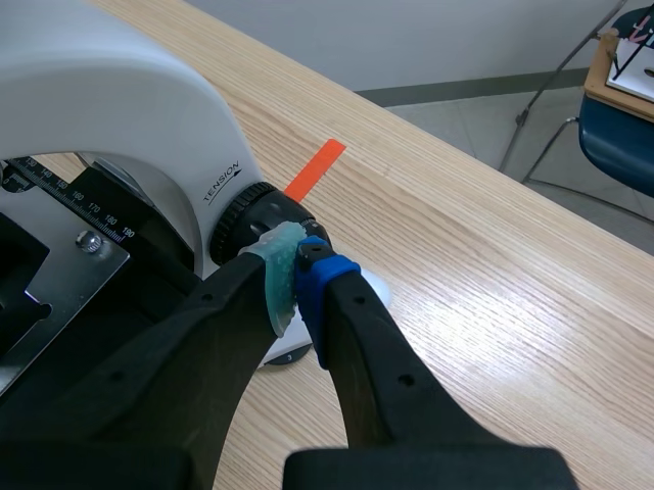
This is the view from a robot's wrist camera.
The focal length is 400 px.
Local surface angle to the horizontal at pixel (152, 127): 85°
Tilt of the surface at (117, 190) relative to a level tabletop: 30°
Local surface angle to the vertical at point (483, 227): 90°
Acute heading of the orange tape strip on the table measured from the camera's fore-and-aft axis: 34°
